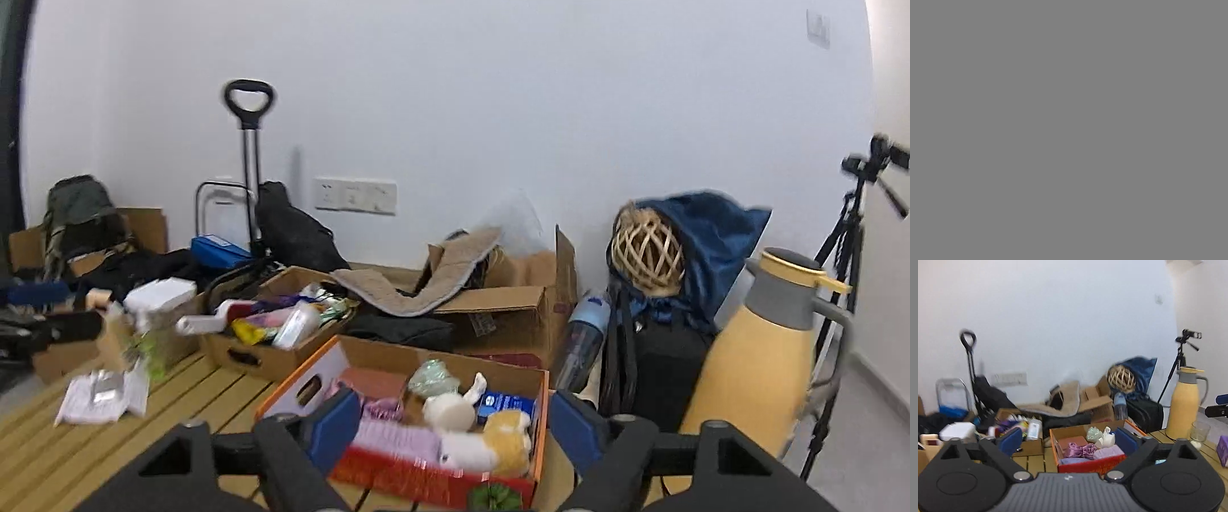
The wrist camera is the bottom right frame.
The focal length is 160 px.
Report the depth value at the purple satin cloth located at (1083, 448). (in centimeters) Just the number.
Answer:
51.5
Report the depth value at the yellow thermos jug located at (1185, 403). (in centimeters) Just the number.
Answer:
52.6
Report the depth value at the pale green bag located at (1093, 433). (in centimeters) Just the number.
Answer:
58.9
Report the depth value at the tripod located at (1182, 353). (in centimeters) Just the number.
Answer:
98.6
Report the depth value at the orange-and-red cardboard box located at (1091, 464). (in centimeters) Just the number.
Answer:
40.4
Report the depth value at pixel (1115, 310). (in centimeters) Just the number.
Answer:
112.1
